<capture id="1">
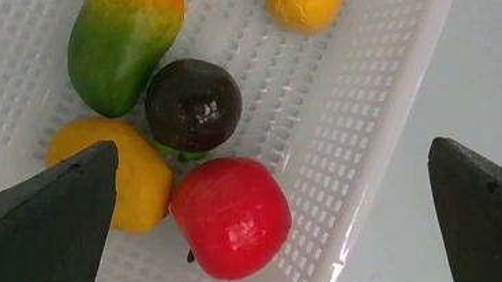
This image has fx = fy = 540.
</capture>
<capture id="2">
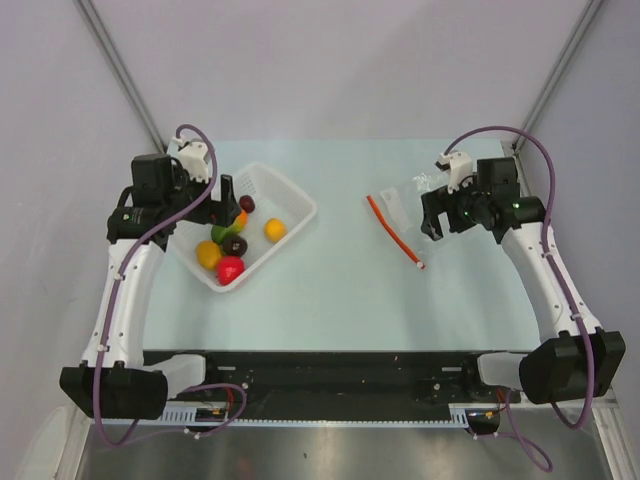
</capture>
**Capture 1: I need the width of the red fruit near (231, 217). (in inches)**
It measures about 2.6in.

